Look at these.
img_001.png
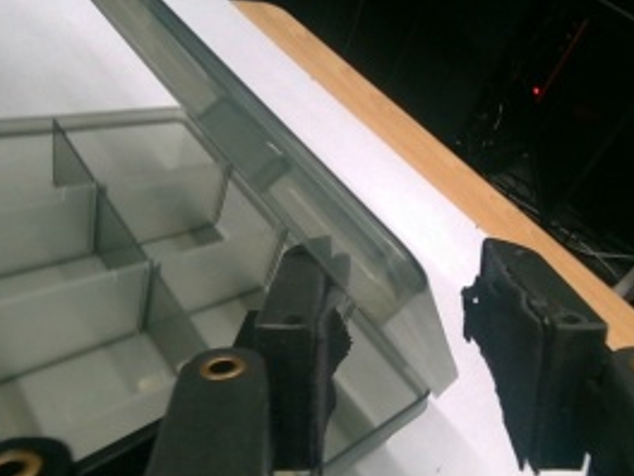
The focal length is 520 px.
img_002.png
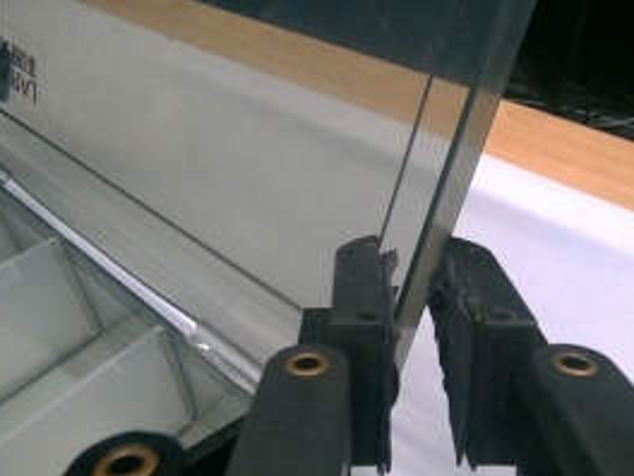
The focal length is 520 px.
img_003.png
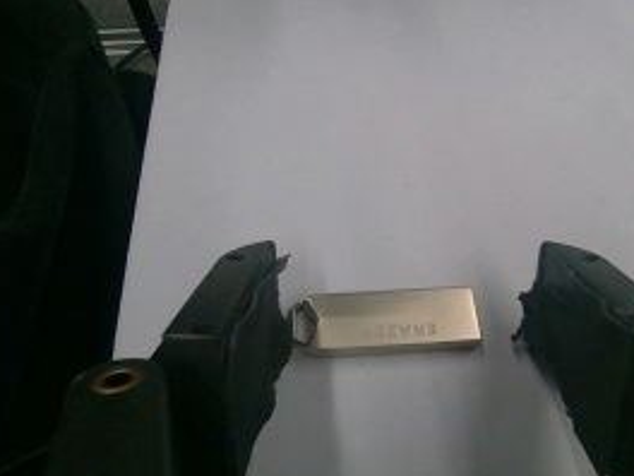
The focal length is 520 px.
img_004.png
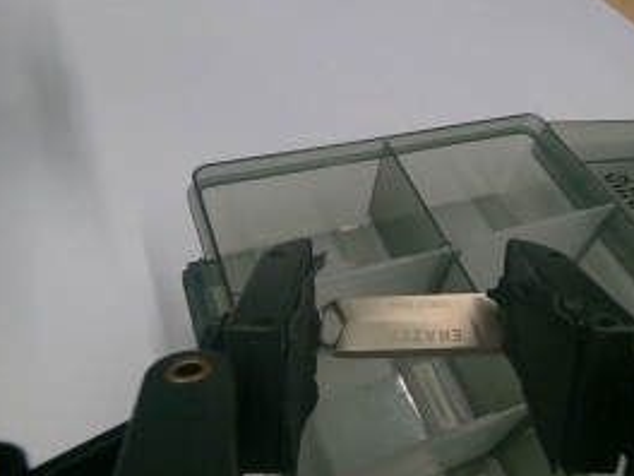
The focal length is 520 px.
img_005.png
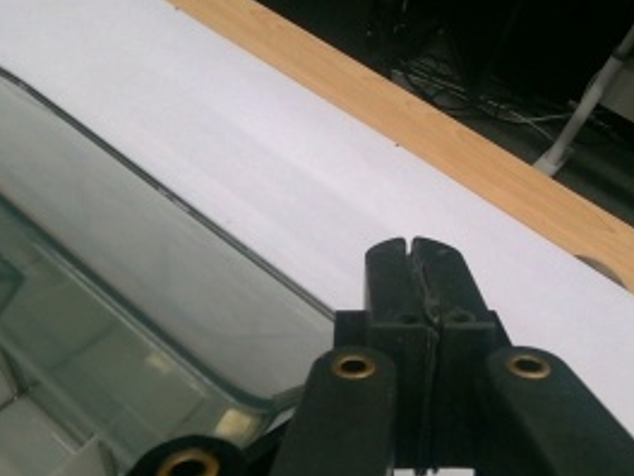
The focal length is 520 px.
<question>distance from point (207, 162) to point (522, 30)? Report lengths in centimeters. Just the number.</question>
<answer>135.2</answer>
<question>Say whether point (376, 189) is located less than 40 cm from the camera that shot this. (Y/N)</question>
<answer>Y</answer>
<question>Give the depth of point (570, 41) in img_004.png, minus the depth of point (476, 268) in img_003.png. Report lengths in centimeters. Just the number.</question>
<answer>20.0</answer>
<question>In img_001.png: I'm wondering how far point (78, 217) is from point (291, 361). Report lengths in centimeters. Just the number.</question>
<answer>18.7</answer>
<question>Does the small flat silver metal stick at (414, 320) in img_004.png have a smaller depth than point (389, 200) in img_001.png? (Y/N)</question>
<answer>Y</answer>
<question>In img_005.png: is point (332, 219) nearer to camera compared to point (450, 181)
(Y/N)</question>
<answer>Y</answer>
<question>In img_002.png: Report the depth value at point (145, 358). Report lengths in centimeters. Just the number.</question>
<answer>11.4</answer>
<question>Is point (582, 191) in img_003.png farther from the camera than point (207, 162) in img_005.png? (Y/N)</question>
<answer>N</answer>
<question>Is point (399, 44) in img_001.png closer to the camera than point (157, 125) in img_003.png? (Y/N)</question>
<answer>N</answer>
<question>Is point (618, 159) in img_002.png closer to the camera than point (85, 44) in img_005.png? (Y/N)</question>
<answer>Y</answer>
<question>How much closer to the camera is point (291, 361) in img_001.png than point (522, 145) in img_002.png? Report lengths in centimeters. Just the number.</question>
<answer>22.6</answer>
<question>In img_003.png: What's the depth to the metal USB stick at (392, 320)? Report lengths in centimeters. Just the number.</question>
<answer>10.6</answer>
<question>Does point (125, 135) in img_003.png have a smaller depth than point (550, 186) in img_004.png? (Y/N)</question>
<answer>Y</answer>
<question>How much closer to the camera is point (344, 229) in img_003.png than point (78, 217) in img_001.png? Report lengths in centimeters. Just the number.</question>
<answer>10.7</answer>
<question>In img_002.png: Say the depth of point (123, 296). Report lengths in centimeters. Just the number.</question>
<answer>13.5</answer>
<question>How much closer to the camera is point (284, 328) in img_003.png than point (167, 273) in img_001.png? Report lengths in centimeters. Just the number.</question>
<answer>10.6</answer>
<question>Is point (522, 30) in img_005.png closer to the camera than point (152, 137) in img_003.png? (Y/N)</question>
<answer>N</answer>
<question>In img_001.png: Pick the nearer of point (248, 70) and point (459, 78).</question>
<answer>point (248, 70)</answer>
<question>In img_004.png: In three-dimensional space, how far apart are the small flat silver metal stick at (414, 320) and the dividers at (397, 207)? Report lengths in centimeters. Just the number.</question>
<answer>9.1</answer>
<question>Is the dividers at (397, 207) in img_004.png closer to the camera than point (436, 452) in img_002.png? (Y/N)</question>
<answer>N</answer>
